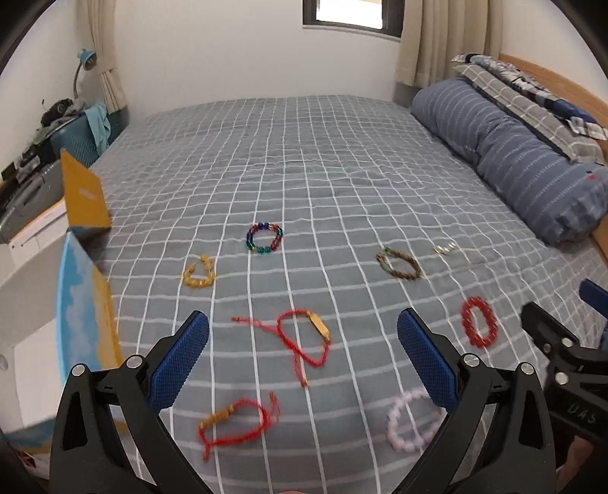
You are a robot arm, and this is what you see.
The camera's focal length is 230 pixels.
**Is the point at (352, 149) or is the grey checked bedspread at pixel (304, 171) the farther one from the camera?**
The point at (352, 149).

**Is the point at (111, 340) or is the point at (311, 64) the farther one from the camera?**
The point at (311, 64).

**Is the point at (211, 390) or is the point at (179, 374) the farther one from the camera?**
The point at (211, 390).

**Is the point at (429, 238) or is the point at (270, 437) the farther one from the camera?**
The point at (429, 238).

